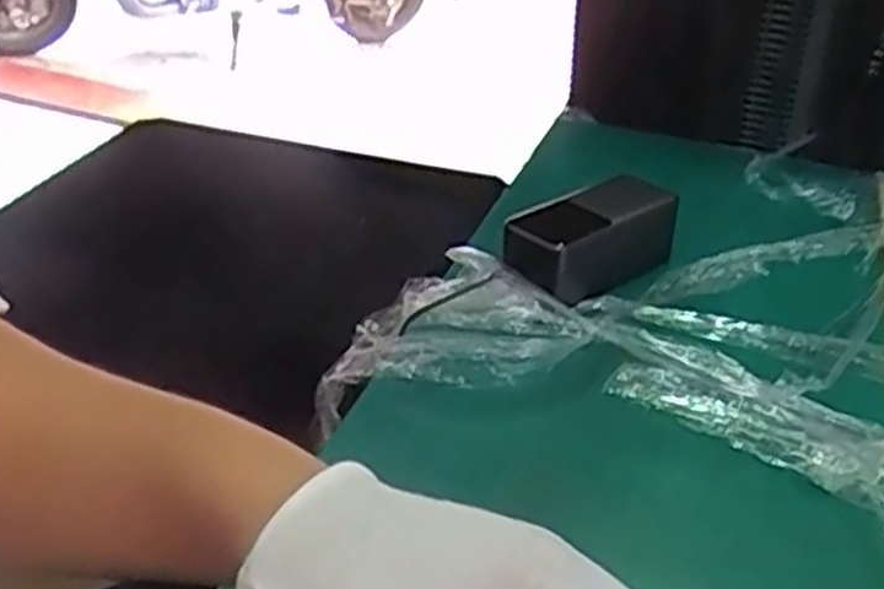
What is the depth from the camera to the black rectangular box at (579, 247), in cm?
66.6
